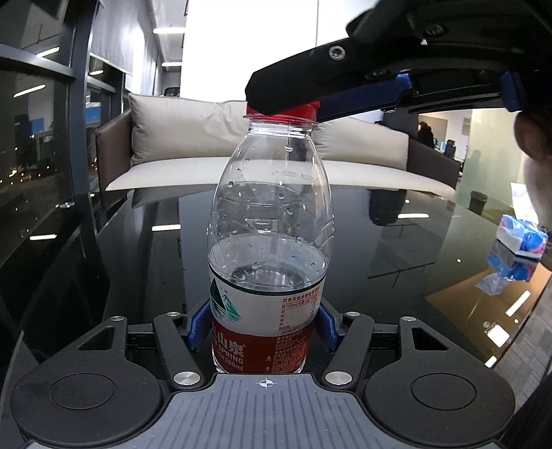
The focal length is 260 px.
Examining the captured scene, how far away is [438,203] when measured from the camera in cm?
65.2

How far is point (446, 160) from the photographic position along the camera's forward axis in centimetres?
136.2

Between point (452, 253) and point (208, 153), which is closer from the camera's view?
point (452, 253)

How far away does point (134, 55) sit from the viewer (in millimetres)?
1975

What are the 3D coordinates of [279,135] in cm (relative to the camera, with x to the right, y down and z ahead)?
(0.6, -4.0, 9.5)

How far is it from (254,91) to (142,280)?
0.746 ft

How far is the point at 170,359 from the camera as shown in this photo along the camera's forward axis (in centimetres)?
6.6

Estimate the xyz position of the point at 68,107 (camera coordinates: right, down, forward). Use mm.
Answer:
(-1493, -990, 1314)

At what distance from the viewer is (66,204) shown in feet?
1.475

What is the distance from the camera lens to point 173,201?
1.561 feet

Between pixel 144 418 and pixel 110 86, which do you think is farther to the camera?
pixel 110 86

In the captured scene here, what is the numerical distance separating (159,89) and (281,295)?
477.5 centimetres

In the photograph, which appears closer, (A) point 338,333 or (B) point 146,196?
(A) point 338,333

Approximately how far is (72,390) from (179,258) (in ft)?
0.840

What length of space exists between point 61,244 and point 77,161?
1.807m

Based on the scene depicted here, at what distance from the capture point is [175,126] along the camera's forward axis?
1132mm

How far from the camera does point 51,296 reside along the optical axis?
0.196 meters
